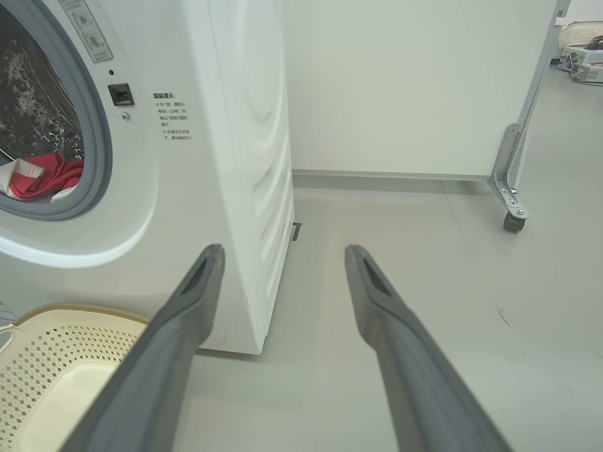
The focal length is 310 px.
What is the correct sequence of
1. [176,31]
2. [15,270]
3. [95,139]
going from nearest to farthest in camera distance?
[176,31]
[95,139]
[15,270]

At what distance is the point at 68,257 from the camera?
443 mm

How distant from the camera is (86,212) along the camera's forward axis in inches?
15.59

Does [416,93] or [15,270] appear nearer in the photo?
[15,270]

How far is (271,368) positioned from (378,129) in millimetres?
683

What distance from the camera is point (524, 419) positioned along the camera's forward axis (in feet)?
1.565

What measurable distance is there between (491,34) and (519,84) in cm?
14.2

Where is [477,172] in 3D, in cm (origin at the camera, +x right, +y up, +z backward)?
(50.4, 15.1, -94.9)

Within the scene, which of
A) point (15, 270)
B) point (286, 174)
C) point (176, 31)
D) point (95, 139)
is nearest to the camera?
point (176, 31)

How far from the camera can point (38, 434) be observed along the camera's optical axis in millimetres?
421

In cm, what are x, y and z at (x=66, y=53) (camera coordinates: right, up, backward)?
(-22.0, 16.4, -28.1)

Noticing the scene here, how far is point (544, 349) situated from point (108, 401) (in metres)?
0.737

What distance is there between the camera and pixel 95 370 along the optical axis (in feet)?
1.706

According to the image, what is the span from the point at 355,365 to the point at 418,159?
63.3 cm

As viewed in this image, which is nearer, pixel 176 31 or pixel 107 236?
pixel 176 31

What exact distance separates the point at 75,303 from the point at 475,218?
3.234ft

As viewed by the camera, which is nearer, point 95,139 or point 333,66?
point 95,139

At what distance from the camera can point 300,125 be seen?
0.910 m

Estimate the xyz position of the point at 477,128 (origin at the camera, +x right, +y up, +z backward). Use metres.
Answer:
(0.459, 0.254, -0.870)

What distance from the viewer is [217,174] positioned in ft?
1.074

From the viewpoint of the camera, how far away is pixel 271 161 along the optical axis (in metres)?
0.546

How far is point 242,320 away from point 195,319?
0.418m

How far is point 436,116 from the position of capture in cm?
86.2
